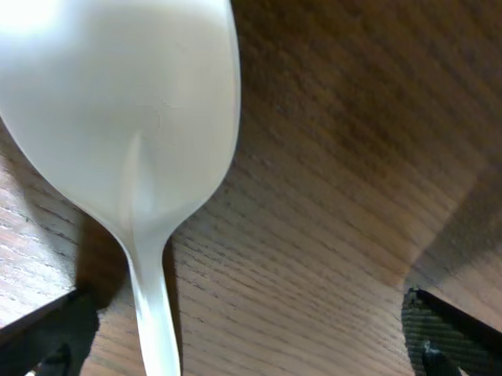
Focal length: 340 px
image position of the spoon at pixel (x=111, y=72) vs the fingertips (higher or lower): Higher.
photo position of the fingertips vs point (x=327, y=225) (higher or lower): Lower.
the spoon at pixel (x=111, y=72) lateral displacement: Left by 2.2 cm.
